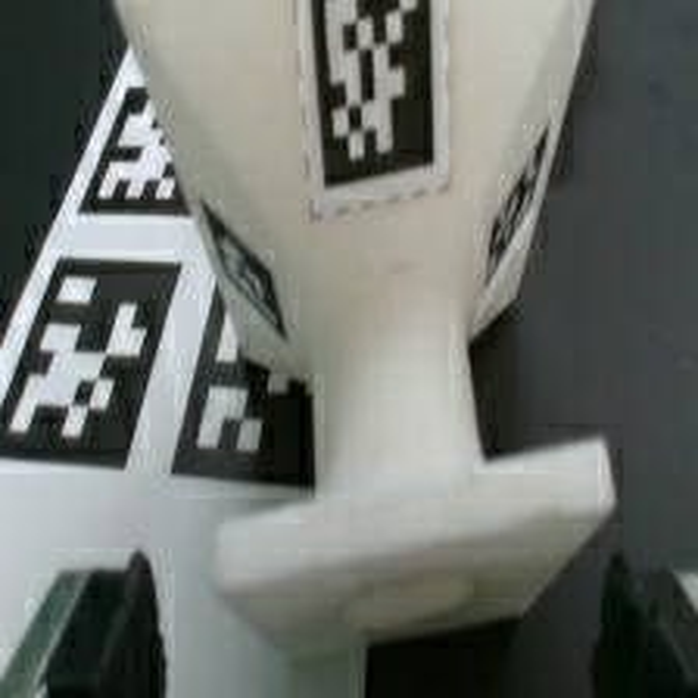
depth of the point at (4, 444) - 15.2 centimeters
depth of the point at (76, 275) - 17.7 centimeters
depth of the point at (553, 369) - 13.9 centimeters
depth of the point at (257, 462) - 13.9 centimeters
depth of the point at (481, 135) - 8.6 centimeters
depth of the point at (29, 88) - 23.3 centimeters
